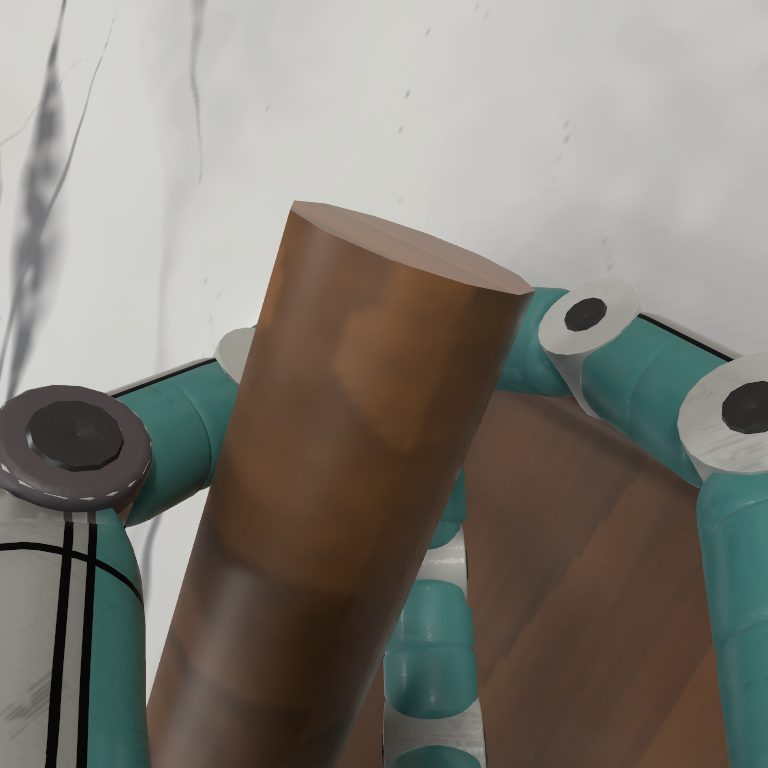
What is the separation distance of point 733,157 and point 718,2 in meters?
0.046

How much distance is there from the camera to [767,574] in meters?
0.057

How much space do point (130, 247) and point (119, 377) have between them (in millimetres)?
58

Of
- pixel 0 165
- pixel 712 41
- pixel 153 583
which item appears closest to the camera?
pixel 712 41

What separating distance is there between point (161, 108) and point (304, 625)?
302mm

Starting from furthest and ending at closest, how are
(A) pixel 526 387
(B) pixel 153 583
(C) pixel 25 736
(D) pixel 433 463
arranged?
(B) pixel 153 583 → (A) pixel 526 387 → (D) pixel 433 463 → (C) pixel 25 736

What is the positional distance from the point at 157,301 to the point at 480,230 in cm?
14.7

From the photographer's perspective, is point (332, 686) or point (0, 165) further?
point (0, 165)

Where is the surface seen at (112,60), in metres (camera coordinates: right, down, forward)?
(-0.130, -0.155, 0.348)

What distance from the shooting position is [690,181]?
0.640ft

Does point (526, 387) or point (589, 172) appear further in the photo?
point (589, 172)

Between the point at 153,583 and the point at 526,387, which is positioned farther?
the point at 153,583

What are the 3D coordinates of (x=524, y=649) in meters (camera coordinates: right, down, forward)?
(0.036, 0.068, 0.186)

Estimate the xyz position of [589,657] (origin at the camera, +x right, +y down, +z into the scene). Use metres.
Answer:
(0.050, 0.067, 0.177)

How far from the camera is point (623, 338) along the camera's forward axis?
0.279ft

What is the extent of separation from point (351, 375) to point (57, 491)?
0.028 m

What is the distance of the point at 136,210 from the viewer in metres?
0.321

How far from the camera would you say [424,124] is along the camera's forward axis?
0.802 feet

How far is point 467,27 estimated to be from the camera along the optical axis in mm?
241

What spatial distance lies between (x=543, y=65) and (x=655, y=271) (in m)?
0.077

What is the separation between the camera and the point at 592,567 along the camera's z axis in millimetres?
180

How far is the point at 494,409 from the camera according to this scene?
20.0 centimetres

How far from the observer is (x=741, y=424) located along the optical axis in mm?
67
